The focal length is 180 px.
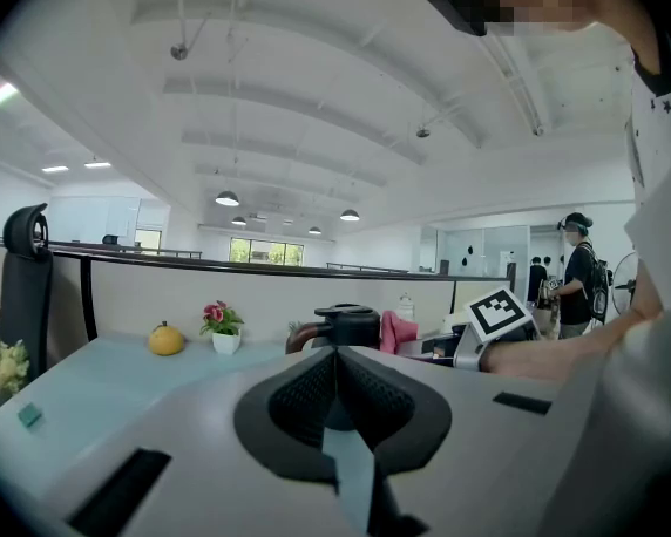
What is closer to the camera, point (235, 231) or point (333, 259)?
point (235, 231)

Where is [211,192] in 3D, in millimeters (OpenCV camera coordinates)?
(-4256, -2580, 5030)

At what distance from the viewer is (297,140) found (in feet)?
10.765

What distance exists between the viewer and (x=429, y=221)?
3.802 m

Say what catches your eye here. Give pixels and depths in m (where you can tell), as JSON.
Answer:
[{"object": "kettle", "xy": [343, 325], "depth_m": 0.266}, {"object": "yellow fruit", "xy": [168, 341]}, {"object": "small potted flower", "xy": [223, 325], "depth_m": 0.434}]

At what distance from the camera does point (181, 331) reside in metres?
0.435

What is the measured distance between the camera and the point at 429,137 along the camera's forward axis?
2755 millimetres

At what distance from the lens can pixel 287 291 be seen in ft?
1.914

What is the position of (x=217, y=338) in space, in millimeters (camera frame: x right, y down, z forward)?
(-329, 200, 426)

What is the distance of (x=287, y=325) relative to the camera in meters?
0.588

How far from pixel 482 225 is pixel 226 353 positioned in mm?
5640

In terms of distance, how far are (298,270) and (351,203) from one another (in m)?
5.744

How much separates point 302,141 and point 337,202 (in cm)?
262.0

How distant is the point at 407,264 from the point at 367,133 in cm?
318.3

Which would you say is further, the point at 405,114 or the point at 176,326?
the point at 405,114

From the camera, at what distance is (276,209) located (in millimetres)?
5759

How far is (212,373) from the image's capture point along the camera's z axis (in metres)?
0.344

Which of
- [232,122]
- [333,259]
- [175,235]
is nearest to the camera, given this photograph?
[232,122]
